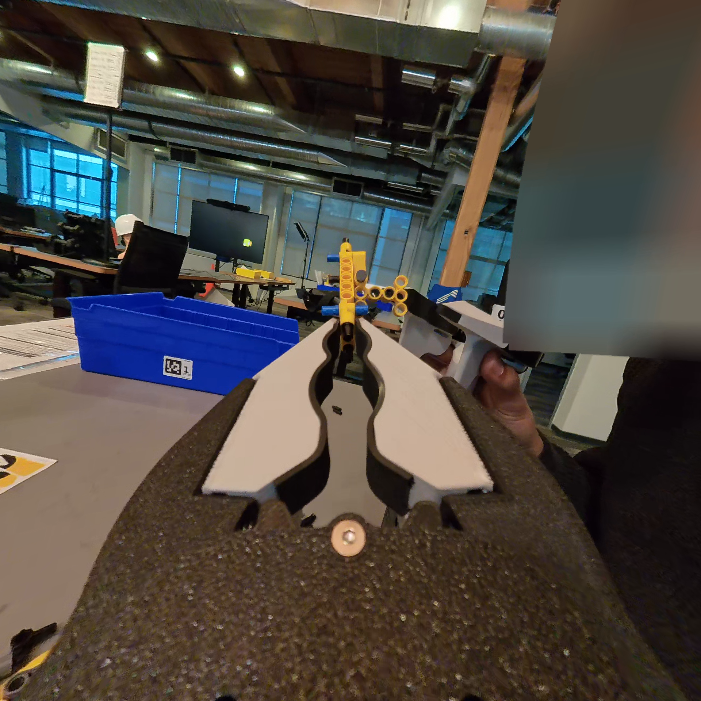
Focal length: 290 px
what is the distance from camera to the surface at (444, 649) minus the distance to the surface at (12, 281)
-3.21 meters
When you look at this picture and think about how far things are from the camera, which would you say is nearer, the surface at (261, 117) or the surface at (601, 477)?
the surface at (601, 477)
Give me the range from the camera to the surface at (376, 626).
0.04 meters
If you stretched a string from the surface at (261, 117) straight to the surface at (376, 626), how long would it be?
5.48 meters
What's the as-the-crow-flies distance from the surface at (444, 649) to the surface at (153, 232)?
2.19 meters
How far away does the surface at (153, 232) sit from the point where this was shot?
1.74 meters
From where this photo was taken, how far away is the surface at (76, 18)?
3.36 meters
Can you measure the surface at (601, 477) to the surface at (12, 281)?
5.05 meters
